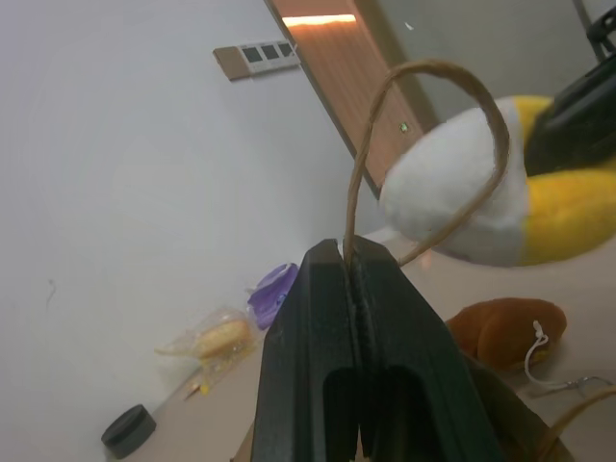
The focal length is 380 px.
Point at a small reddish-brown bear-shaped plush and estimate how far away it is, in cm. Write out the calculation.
Position in the image: (505, 328)
Edges: (504, 298), (512, 370)
Apparent size = √((512 - 504)² + (370 - 298)²) = 72 px
True size ≈ 5.4 cm
Distance = focal length × true size / apparent size = 380 × 5.4 / 72 = 28.5 cm
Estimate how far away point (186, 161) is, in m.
0.836
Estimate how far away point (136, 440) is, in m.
0.542
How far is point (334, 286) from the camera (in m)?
0.072
